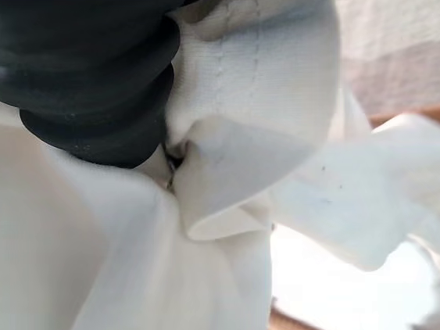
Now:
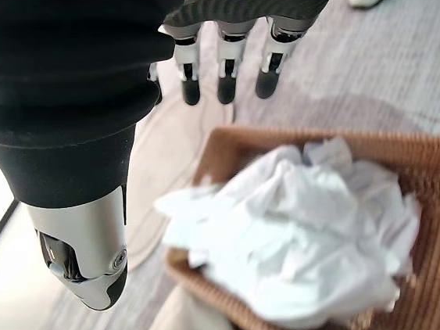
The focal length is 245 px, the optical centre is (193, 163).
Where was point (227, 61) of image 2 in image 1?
moved
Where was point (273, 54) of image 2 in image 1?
moved
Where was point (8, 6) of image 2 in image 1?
on the gripper
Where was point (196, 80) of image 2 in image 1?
moved
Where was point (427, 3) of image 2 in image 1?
out of view
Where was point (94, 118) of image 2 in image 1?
on the gripper
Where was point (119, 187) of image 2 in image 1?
on the gripper
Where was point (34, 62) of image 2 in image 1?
on the gripper
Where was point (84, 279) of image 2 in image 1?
on the gripper
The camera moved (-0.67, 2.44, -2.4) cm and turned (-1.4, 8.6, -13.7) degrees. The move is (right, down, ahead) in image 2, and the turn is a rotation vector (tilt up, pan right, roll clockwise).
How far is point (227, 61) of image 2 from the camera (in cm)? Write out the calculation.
Same point in image 1: it moved, so can't triangulate
Estimated depth ~ 14.7 cm
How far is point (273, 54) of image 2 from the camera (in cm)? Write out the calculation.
Same point in image 1: it moved, so can't triangulate
Estimated depth ~ 13.9 cm
